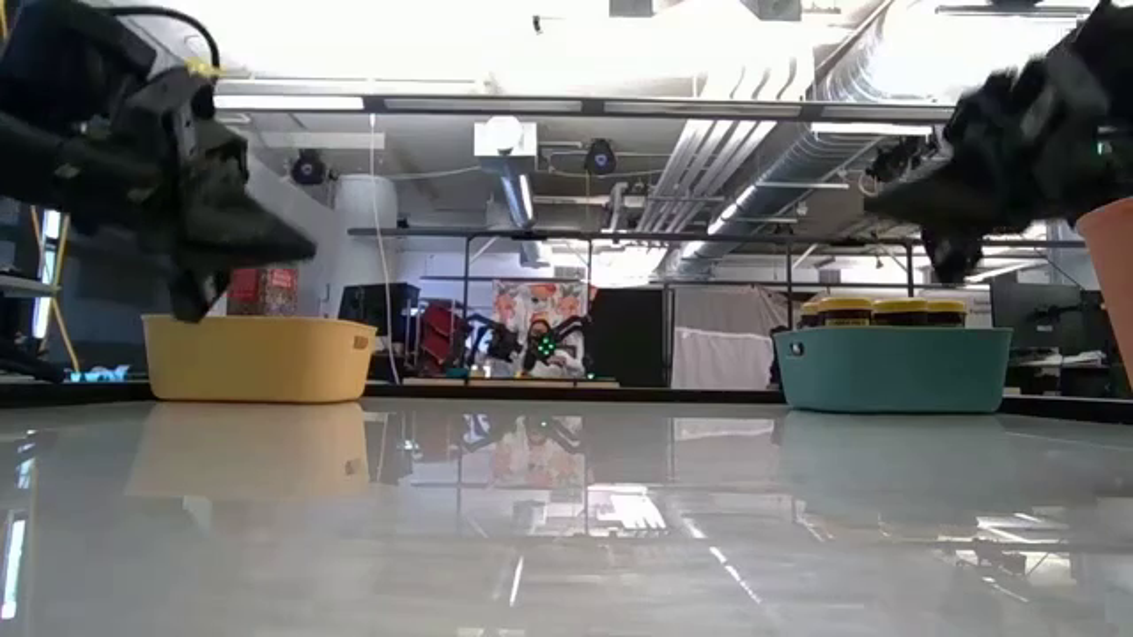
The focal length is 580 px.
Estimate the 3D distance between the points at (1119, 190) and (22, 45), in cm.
69.2
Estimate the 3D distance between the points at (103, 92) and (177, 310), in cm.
15.0
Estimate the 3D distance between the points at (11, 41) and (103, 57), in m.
0.061
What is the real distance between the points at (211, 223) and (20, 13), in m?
0.193
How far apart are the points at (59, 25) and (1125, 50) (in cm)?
67.9
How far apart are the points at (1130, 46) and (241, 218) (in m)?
0.592
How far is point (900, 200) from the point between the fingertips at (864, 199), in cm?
2.3
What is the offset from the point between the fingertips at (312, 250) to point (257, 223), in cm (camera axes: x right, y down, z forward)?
-2.8, -1.6, -1.9
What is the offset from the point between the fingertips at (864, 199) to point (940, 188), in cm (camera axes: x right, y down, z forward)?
3.7, -0.2, -2.6
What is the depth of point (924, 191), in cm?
38.8
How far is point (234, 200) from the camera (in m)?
0.392
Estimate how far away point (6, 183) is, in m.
0.357
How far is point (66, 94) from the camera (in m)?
0.372
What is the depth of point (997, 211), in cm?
39.8
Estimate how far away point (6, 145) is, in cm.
35.1
